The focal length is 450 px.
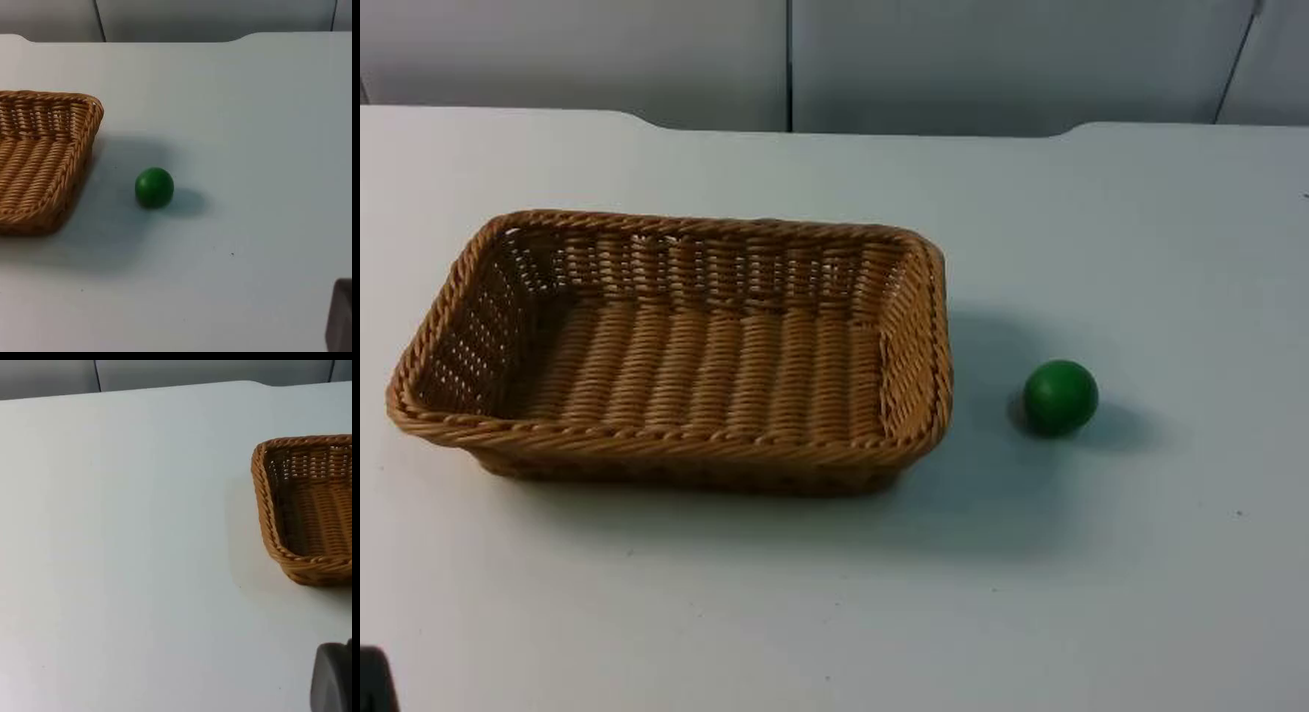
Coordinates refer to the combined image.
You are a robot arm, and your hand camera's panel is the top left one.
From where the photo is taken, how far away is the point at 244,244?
46.7cm

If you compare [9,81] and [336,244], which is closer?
[336,244]

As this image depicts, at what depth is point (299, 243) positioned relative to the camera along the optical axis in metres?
0.461

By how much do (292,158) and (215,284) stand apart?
20.0 centimetres

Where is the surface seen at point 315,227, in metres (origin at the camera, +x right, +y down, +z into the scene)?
(0.150, 0.055, 0.474)

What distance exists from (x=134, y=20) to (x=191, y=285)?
538mm

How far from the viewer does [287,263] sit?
446 mm

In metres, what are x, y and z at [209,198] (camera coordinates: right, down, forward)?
(0.039, 0.026, 0.515)

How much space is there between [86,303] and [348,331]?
369 millimetres

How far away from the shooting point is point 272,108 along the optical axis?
0.618m

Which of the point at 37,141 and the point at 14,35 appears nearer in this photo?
the point at 37,141

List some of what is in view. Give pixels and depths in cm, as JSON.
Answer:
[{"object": "ball", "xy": [155, 187], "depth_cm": 48.8}]

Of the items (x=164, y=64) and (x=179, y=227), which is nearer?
(x=179, y=227)

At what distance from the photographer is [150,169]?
507 mm

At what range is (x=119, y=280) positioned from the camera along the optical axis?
1.480 ft

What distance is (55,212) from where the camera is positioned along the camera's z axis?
48.7cm

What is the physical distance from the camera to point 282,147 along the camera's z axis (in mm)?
563

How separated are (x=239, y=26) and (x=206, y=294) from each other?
52.0 cm
